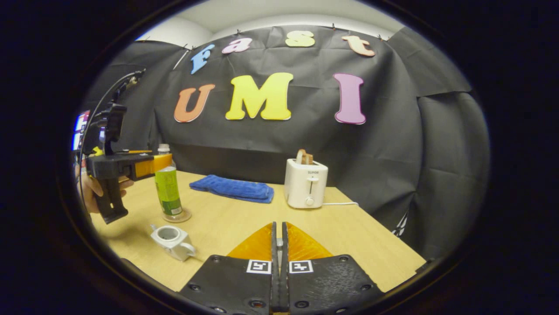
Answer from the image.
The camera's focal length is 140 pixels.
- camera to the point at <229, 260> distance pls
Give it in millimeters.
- I'd estimate 65 millimeters.
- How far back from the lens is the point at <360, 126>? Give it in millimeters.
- Approximately 545 millimeters.
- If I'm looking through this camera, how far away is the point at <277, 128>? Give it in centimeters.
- I'd say 62.9 centimeters.
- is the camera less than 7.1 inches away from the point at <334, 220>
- No.
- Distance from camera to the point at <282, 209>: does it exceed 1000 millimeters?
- No.
